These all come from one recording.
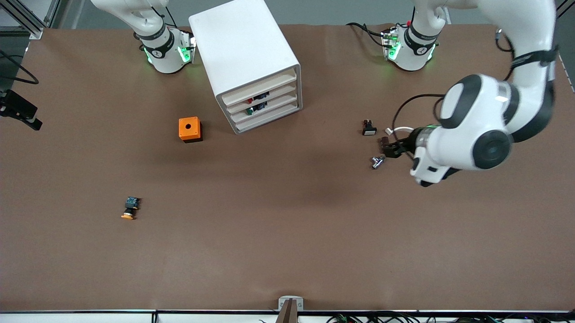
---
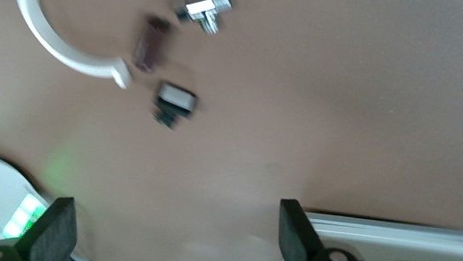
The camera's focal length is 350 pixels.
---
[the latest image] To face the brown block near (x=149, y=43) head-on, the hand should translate 1.8in left and 3.6in up.
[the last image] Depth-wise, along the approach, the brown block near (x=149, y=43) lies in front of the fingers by 9.1in.
